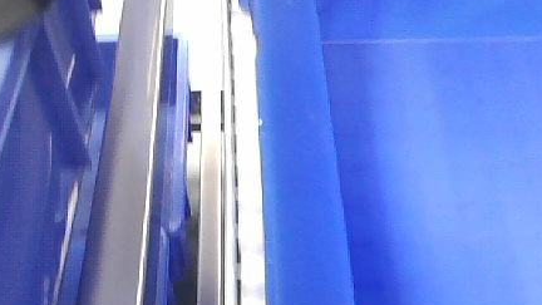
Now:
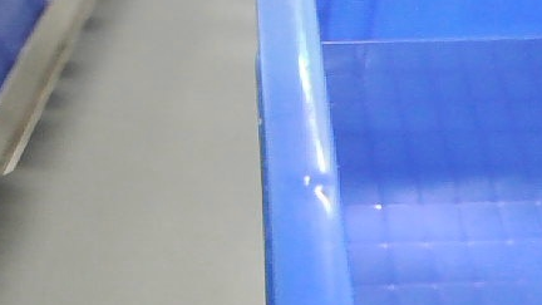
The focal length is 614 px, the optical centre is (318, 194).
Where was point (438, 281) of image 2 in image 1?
[438, 281]
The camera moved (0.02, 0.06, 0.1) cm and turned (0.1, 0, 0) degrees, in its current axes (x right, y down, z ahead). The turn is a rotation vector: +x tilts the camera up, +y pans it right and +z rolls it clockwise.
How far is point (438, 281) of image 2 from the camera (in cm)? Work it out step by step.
Match in image 1: (438, 281)
Lens distortion: small
Without the rotation = (438, 281) rotated by (-0.1, 0, 0) degrees = (438, 282)
Parallax in y = 282 - 281 = 1 px, too small to triangulate
Depth ~ 28.8 cm
